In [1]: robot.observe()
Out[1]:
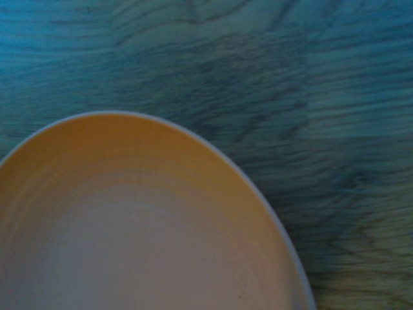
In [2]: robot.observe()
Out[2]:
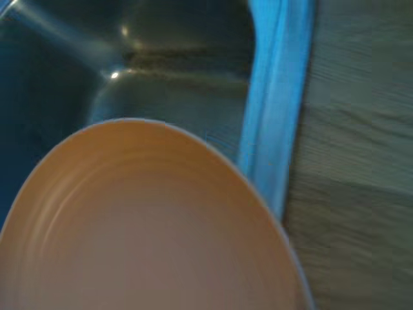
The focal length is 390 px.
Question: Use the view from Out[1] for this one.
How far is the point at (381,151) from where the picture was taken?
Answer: 167mm

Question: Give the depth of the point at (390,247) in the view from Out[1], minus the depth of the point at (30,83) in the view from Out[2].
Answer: -397mm

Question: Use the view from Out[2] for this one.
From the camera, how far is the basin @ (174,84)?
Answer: 575mm

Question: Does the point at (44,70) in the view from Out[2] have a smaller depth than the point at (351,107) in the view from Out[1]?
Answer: no

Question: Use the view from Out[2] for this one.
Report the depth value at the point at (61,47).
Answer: 588mm

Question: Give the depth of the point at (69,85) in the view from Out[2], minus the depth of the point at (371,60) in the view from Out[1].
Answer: 441mm

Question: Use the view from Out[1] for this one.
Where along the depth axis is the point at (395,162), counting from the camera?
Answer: 166mm

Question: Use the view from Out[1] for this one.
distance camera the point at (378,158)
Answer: 167mm

